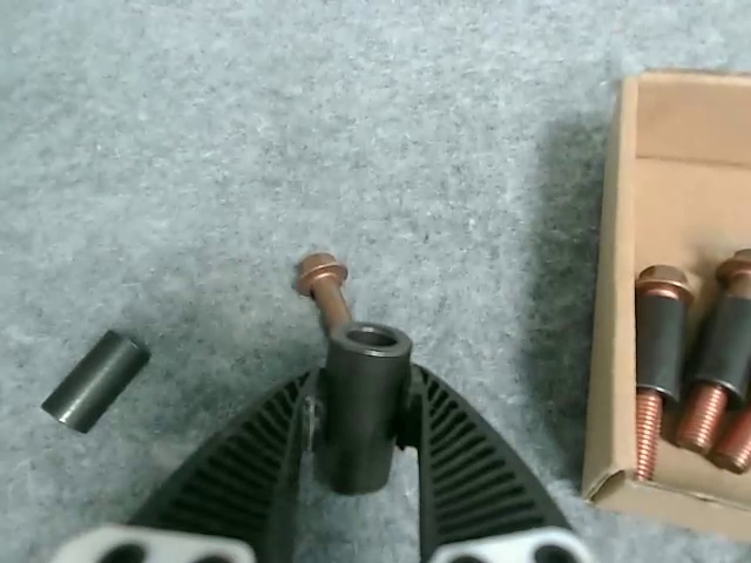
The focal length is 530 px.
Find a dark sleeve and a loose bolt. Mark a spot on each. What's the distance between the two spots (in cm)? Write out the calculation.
Dark sleeve: at (366, 400), depth ≈ 12.1 cm
Loose bolt: at (325, 290), depth ≈ 19.6 cm
Gap in the image plane ≈ 3.0 cm
Depth gap = 19.6 − 12.1 = 7.5 cm
Straight-line distance = √(gap in the image plane² + depth gap²) = √(3.0² + 7.5²) = 8.1 cm
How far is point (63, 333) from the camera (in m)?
0.208
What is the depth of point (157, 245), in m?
0.229
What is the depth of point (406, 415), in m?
0.123
